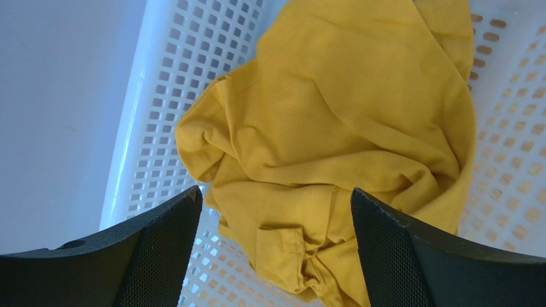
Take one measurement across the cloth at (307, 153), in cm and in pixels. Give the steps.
Real size ≈ 22.5 cm
Edge pixels: (179, 153), (472, 153)
Size in pixels = 472 − 179 = 293 px
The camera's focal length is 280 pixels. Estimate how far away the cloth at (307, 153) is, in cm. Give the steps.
Distance = focal length × real size ÷ size in pixels = 280 × 22.5 ÷ 293 = 21.5 cm
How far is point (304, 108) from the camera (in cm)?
22.8
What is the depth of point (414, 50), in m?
0.202
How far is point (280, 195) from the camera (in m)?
0.225
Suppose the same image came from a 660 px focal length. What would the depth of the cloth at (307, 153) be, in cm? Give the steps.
Distance = focal length × real size ÷ size in pixels = 660 × 22.5 ÷ 293 = 50.7 cm
